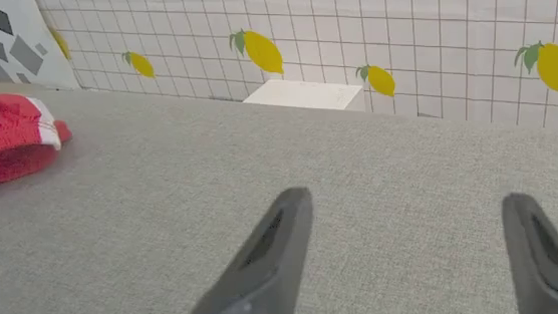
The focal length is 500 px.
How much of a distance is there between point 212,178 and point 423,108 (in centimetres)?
63.2

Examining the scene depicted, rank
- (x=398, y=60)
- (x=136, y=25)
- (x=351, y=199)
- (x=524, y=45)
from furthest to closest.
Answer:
(x=136, y=25)
(x=398, y=60)
(x=524, y=45)
(x=351, y=199)

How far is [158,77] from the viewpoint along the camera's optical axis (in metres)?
1.258

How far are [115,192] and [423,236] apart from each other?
0.228 metres

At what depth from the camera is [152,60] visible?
1235 mm

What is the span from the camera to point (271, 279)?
0.287ft

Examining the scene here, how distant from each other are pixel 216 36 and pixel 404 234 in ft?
2.931

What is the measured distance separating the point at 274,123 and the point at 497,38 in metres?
0.543

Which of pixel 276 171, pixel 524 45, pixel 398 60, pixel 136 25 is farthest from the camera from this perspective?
pixel 136 25

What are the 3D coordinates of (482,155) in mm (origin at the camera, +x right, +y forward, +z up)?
(148, 342, 1)

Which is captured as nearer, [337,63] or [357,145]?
[357,145]

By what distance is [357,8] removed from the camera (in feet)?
2.963

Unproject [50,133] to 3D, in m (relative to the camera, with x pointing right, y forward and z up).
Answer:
(-0.169, 0.419, 0.017)

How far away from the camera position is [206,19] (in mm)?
1090

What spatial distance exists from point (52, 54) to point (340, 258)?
51.00 inches

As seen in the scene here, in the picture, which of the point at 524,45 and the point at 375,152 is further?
the point at 524,45

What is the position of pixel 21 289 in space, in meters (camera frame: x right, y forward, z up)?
(-0.146, 0.322, -0.077)

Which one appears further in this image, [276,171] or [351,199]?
[276,171]

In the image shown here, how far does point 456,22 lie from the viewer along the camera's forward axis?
32.41 inches

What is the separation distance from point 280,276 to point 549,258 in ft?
0.159

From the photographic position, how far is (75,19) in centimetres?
127.6

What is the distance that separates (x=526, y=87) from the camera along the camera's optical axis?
815 mm

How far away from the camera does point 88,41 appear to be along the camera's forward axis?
1301mm
